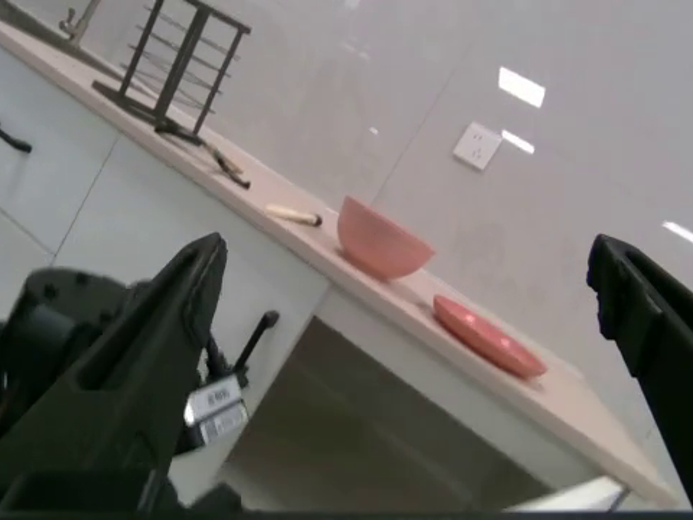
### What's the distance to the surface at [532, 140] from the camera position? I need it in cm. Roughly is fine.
Around 106 centimeters.

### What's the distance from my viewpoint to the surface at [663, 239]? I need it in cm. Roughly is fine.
Around 96 centimeters.

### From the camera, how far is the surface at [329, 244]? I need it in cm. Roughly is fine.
Around 65 centimeters.

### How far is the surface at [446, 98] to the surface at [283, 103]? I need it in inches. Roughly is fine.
Around 17 inches.

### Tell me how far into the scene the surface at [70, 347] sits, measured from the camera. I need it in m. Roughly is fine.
Around 0.21 meters.

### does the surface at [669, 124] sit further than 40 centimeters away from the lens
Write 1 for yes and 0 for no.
1

